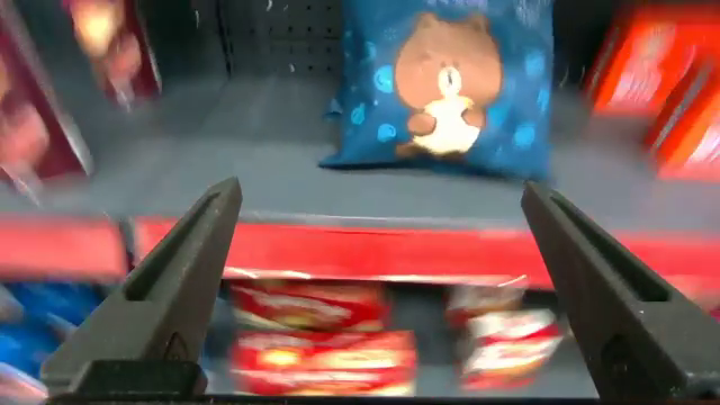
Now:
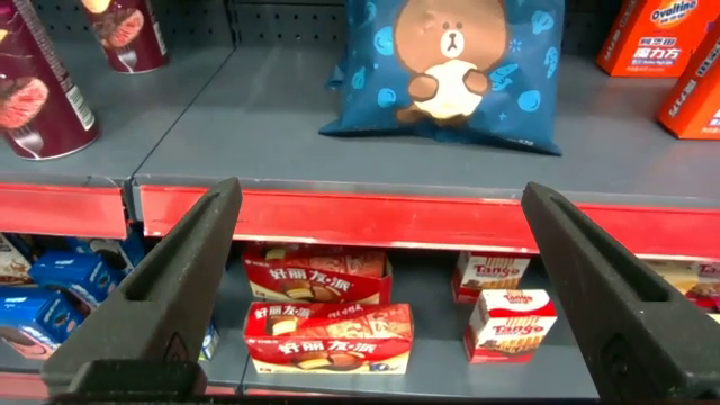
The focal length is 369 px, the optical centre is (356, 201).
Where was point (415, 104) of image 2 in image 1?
[414, 138]
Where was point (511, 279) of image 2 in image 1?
[507, 307]
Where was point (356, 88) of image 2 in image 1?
[355, 123]
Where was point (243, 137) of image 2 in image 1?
[242, 171]
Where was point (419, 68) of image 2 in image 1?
[417, 104]
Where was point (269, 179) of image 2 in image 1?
[269, 214]
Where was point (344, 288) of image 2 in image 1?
[342, 315]
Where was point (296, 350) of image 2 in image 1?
[292, 381]
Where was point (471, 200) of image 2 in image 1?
[471, 234]
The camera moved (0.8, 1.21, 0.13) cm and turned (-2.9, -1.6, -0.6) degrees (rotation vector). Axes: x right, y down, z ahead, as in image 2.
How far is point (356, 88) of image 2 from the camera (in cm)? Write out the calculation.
Match in image 1: (355, 123)
Lens distortion: small
With the camera's turn undone = (355, 123) rotated by (2.9, 1.6, 0.6) degrees = (366, 103)
Disparity in y = 103 - 88 = 15 px
Pixels from centre = 103 - 201 = -98 px
Depth = (focal length * move down - pixels from centre * move ahead) / disparity = (369 * 1.21 - (-98) * 0.13) / 15 = (446.49 - (-12.74)) / 15 = 459.23 / 15 = 30.6 cm
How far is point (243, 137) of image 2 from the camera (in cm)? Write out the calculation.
Match in image 1: (242, 171)
Lens distortion: small
With the camera's turn undone = (242, 171) rotated by (2.9, 1.6, 0.6) degrees = (253, 151)
Disparity in y = 151 - 137 = 14 px
Pixels from centre = 151 - 201 = -50 px
Depth = (focal length * move down - pixels from centre * move ahead) / disparity = (369 * 1.21 - (-50) * 0.13) / 14 = (446.49 - (-6.5)) / 14 = 452.99 / 14 = 32.4 cm
